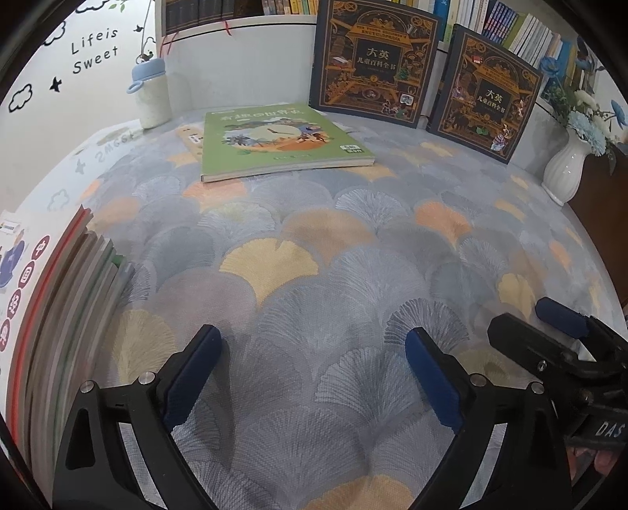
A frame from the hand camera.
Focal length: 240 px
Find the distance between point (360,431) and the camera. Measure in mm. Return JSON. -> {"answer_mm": 87}
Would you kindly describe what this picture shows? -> A wide-angle view shows black gripper jaws with blue pads above a table covered in a fan-like leaf pattern, with books, a white bottle and a vase of flowers around its edges.
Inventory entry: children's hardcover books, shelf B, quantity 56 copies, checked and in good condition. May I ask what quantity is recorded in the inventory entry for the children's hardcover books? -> 56 copies
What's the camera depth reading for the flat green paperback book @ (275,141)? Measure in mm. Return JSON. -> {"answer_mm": 231}
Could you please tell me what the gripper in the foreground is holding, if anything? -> Nothing; its jaws are empty.
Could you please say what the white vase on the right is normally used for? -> Holding and displaying flowers.
